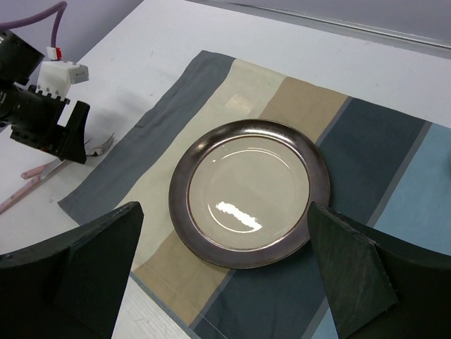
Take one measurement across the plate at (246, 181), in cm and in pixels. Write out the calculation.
True span ≈ 22.0 cm
Edges: (211, 262), (283, 125)
Span in the image = √((283 − 211)² + (262 − 125)²) = 155 px
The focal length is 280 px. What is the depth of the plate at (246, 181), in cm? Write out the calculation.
Depth = focal length × true span ÷ span in the image = 280 × 22.0 ÷ 155 = 39.7 cm
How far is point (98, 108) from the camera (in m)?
0.590
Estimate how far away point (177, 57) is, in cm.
60.6
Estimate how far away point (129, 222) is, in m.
0.130
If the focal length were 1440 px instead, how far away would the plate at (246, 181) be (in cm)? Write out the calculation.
Depth = focal length × true span ÷ span in the image = 1440 × 22.0 ÷ 155 = 204.4 cm
